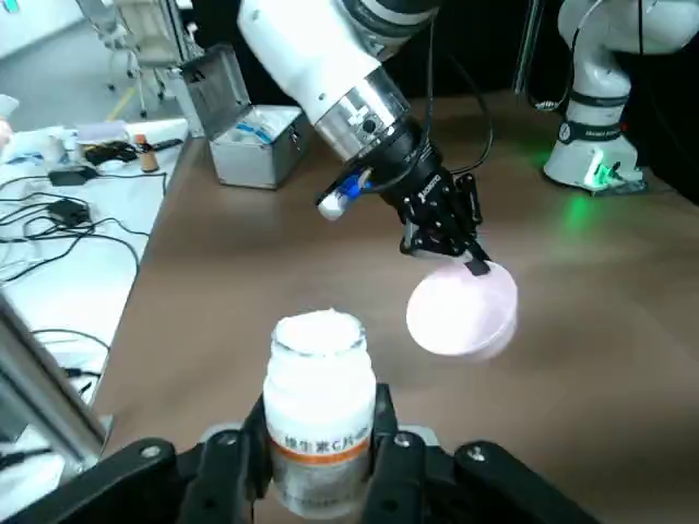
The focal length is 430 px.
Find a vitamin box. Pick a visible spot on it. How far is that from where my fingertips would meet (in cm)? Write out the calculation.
Where the fingertips would meet: at (329, 405), depth ≈ 15.6 cm
Vitamin box: at (319, 409), depth ≈ 11.1 cm
Forward = object depth − fingertip depth = 11.1 − 15.6 = -4.5 cm
Right of the fingertips ≈ 0.0 cm
Down from the fingertips ≈ -1.3 cm
Total distance = √(forward² + right² + down²) = √((-4.5)² + 0.0² + (-1.3)²) = 4.7 cm
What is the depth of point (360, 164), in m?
0.415
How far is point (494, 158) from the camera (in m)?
1.127
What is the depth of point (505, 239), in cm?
85.0
